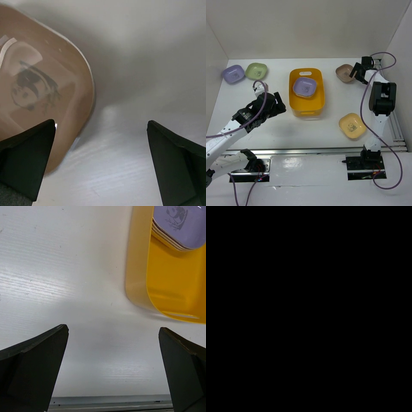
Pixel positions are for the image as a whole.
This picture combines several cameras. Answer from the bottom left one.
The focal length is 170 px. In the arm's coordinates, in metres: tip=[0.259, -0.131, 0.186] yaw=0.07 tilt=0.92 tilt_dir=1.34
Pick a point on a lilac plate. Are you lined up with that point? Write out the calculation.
Lilac plate: at (186, 221)
Going straight down, the gripper lands at: (82, 317)
Error right in the picture ≈ 0.203 m
Error up in the picture ≈ 0.198 m
Picture right, in the arm's axes = (cos(yaw), sin(yaw)) = (cos(0.07), sin(0.07)) = (0.998, 0.070)
Picture up, in the arm's axes = (-sin(yaw), cos(yaw)) = (-0.070, 0.998)
Move = error right × picture right + error up × picture up = 0.203 × (0.998, 0.070) + 0.198 × (-0.070, 0.998) = (0.189, 0.212) m
Goal = tip + move = (0.259, -0.131) + (0.189, 0.212) = (0.448, 0.081) m
Length of the move = √(0.189² + 0.212²) = 0.284 m
Lined up (within 0.02 m)? 0.284 ≥ 0.02, so no
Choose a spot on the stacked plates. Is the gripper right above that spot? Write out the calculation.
Stacked plates: at (164, 239)
Going straight down, the gripper lands at: (82, 317)
Error right in the picture ≈ 0.147 m
Error up in the picture ≈ 0.149 m
Picture right, in the arm's axes = (cos(yaw), sin(yaw)) = (cos(0.07), sin(0.07)) = (0.998, 0.070)
Picture up, in the arm's axes = (-sin(yaw), cos(yaw)) = (-0.070, 0.998)
Move = error right × picture right + error up × picture up = 0.147 × (0.998, 0.070) + 0.149 × (-0.070, 0.998) = (0.136, 0.159) m
Goal = tip + move = (0.259, -0.131) + (0.136, 0.159) = (0.395, 0.028) m
Length of the move = √(0.136² + 0.159²) = 0.209 m
Lined up (within 0.02 m)? 0.209 ≥ 0.02, so no
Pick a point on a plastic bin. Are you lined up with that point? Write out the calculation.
Plastic bin: at (188, 298)
Going straight down, the gripper lands at: (82, 317)
Error right in the picture ≈ 0.238 m
Error up in the picture ≈ 0.040 m
Picture right, in the arm's axes = (cos(yaw), sin(yaw)) = (cos(0.07), sin(0.07)) = (0.998, 0.070)
Picture up, in the arm's axes = (-sin(yaw), cos(yaw)) = (-0.070, 0.998)
Move = error right × picture right + error up × picture up = 0.238 × (0.998, 0.070) + 0.040 × (-0.070, 0.998) = (0.235, 0.057) m
Goal = tip + move = (0.259, -0.131) + (0.235, 0.057) = (0.494, -0.074) m
Length of the move = √(0.235² + 0.057²) = 0.242 m
Lined up (within 0.02 m)? 0.242 ≥ 0.02, so no
